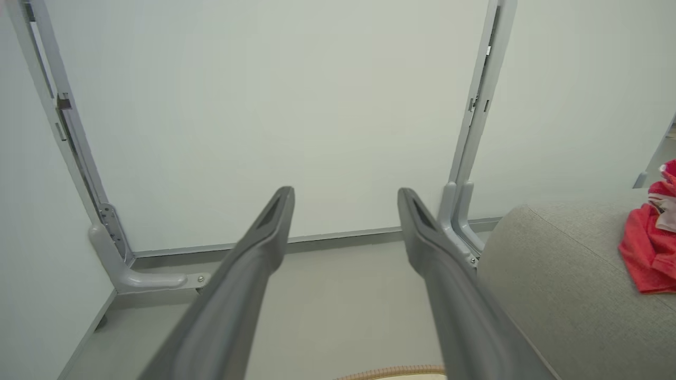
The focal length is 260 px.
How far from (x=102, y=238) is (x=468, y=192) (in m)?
0.980

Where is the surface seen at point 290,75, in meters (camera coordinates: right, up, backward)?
(-0.109, 0.247, -0.591)

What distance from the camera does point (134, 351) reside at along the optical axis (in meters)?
0.540

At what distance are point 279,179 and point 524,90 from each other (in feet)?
2.466

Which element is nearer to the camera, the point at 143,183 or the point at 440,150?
the point at 143,183

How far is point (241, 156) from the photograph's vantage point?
0.647 metres

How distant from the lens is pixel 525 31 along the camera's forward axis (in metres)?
0.665

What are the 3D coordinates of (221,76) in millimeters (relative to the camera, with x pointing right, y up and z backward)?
(-257, 234, -560)

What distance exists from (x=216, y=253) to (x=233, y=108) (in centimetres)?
46.4

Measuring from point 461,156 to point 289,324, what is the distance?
0.682 meters

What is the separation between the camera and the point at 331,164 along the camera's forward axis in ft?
2.331

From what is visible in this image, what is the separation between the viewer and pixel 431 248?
0.075 m

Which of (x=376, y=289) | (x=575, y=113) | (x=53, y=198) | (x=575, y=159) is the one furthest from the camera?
(x=575, y=159)

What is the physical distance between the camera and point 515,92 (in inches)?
29.04

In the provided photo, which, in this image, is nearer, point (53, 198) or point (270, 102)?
point (53, 198)

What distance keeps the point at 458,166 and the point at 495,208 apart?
0.262 m

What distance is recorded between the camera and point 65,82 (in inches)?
19.27

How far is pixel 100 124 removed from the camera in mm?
543

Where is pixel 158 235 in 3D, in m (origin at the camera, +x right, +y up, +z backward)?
(-0.486, -0.142, -0.688)

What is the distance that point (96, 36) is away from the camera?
1.556 feet

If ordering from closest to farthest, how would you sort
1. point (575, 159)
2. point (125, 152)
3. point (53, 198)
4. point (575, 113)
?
point (53, 198) → point (125, 152) → point (575, 113) → point (575, 159)

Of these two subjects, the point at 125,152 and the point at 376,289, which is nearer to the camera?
the point at 125,152

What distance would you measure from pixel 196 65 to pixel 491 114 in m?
0.784
